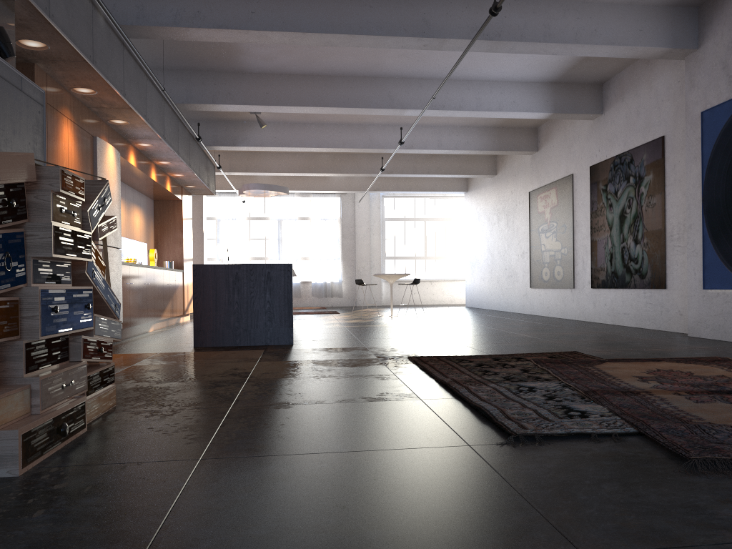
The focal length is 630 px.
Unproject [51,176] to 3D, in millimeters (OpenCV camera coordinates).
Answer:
(-1534, -503, 2839)

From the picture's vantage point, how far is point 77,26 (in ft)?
17.6

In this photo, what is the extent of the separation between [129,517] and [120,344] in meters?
6.52

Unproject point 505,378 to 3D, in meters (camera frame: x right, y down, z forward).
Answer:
(0.79, 0.64, 4.47)

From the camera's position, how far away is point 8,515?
1922 millimetres

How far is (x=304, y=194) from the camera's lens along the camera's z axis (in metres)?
21.2

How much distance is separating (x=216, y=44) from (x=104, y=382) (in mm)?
6343

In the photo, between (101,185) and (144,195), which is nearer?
(101,185)

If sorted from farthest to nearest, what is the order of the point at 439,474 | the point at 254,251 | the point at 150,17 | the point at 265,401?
1. the point at 254,251
2. the point at 150,17
3. the point at 265,401
4. the point at 439,474

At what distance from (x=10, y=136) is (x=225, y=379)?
2.16 metres

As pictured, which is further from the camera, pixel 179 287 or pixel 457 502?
pixel 179 287

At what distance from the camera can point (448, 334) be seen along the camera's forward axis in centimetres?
872

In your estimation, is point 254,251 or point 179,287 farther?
point 254,251

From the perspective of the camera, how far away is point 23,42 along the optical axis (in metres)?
5.18

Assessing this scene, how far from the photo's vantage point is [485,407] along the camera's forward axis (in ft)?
10.9

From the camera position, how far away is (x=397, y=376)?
4.75 metres

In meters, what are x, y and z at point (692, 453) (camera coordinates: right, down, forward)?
(1.13, 0.62, 2.38)

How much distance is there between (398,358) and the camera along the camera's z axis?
5909 mm

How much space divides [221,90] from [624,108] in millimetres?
6194

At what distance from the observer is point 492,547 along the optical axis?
5.39ft

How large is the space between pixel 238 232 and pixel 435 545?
19988 millimetres

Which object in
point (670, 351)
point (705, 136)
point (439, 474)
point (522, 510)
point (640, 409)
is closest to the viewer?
point (522, 510)

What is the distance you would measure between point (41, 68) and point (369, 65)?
4822 millimetres
